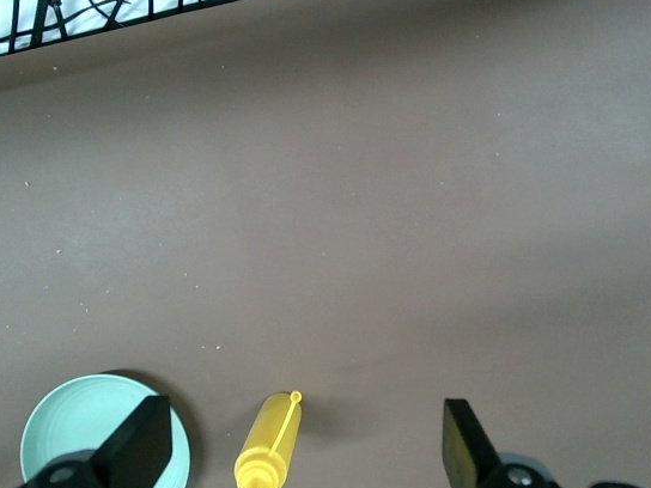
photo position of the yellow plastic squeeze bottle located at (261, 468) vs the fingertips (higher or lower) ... lower
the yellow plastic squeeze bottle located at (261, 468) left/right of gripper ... left
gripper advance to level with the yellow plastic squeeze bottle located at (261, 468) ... 223 millimetres
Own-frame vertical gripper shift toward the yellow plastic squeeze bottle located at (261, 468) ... down
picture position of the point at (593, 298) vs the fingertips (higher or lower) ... higher
